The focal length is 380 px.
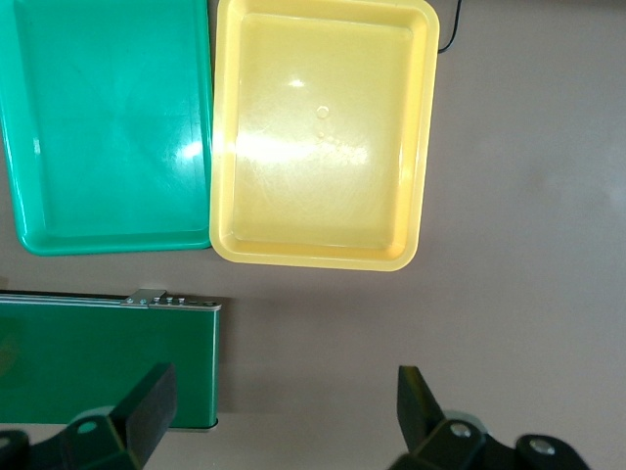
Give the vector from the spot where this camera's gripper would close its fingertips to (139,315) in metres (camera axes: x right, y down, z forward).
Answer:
(-0.195, 0.033, 0.277)

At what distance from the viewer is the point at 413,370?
0.139 metres

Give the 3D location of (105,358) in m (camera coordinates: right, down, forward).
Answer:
(-0.250, 0.145, 0.445)

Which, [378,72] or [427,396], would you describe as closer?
[427,396]

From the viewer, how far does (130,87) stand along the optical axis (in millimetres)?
471

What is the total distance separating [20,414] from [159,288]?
0.689ft

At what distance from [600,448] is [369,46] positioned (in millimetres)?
678

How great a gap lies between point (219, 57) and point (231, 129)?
0.276 ft

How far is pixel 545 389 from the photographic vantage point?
55.5cm

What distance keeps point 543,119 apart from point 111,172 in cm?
57.2

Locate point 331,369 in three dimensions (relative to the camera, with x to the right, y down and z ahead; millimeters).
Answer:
(22, 188, 535)

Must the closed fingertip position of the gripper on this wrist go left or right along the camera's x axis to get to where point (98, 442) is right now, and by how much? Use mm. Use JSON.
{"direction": "left", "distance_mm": 47}

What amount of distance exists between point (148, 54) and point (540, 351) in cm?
66.9

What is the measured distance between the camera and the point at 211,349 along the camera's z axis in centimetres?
45.5

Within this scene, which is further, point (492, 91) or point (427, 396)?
point (492, 91)

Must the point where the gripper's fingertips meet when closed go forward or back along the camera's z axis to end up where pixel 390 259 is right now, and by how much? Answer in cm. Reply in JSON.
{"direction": "forward", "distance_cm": 32.8}

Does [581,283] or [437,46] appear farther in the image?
[581,283]

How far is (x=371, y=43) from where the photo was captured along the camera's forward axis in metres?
0.477

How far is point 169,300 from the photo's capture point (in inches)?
17.90

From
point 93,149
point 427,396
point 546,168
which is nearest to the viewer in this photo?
point 427,396

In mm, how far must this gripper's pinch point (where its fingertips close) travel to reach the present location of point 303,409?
421

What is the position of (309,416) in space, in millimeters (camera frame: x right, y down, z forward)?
(-9, 259, 543)

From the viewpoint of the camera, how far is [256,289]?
20.26 inches

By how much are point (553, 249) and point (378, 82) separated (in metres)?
0.335

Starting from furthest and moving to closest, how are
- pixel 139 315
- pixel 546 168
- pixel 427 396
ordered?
pixel 546 168
pixel 139 315
pixel 427 396

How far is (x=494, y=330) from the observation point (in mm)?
538

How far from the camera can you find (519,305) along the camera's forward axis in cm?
53.5
